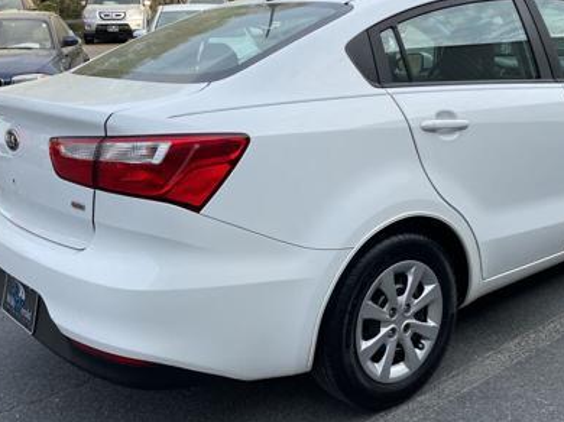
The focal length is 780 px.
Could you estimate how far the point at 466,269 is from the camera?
10.6 feet

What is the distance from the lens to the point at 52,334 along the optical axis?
8.87ft

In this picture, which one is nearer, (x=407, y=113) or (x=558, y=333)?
(x=407, y=113)

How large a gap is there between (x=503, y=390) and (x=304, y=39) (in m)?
1.63

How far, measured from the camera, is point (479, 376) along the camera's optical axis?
10.8 ft

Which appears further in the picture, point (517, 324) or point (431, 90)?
point (517, 324)

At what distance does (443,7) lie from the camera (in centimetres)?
324

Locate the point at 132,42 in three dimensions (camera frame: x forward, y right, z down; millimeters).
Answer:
(3774, -713, -805)

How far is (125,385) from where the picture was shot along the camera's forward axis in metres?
2.56

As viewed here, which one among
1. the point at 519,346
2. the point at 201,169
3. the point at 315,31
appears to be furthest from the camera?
the point at 519,346

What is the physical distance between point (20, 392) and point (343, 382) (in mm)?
1415

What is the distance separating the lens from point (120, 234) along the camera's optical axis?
8.28ft

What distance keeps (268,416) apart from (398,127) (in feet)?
4.03

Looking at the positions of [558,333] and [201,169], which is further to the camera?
[558,333]

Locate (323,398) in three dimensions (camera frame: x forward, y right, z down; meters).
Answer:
(3.19, 0.17, 0.77)

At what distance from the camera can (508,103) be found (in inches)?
128

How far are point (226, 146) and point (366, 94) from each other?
645 mm

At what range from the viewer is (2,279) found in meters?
3.04

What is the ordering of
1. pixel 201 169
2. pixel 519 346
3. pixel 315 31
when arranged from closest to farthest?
1. pixel 201 169
2. pixel 315 31
3. pixel 519 346

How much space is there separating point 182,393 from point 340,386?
0.77m

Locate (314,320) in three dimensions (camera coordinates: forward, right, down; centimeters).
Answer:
(268, 11, 37)

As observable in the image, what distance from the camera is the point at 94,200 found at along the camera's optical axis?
256 centimetres

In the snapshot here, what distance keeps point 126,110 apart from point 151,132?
5.4 inches
